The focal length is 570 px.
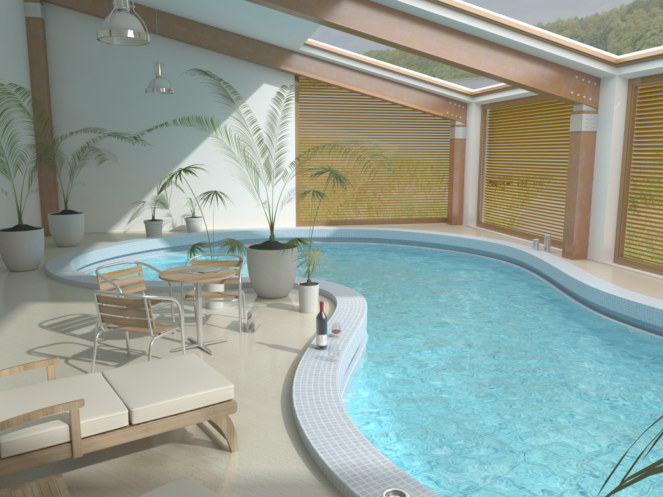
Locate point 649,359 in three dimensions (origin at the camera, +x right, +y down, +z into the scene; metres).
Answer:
(3.26, 1.14, 5.87)

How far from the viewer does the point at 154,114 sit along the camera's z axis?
1308 centimetres

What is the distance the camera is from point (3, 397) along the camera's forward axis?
3.30 meters

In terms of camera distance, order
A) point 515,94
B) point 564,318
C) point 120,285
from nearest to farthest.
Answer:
point 120,285 < point 564,318 < point 515,94

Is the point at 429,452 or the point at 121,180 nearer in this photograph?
the point at 429,452

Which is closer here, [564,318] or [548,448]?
[548,448]

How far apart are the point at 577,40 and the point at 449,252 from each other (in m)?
9.58

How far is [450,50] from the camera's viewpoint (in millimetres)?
8905

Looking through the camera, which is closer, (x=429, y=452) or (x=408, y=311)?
(x=429, y=452)

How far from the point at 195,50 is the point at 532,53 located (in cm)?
755

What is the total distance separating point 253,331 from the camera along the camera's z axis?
5.90 metres

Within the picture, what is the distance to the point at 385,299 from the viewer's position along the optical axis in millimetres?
8251

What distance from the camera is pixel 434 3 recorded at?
8.34m

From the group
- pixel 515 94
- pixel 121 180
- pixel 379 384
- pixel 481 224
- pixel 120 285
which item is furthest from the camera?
pixel 481 224

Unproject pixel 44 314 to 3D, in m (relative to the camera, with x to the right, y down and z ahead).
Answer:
(-3.26, 0.76, 6.53)

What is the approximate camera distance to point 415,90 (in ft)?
45.9

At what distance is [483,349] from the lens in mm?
6179

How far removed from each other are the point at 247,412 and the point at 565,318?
488 cm

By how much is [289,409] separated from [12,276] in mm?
6310

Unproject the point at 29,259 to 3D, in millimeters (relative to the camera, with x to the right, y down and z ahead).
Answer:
(-4662, 175, 8863)

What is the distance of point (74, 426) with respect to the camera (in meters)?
2.96

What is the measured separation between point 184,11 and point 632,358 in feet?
35.0

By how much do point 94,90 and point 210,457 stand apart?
447 inches
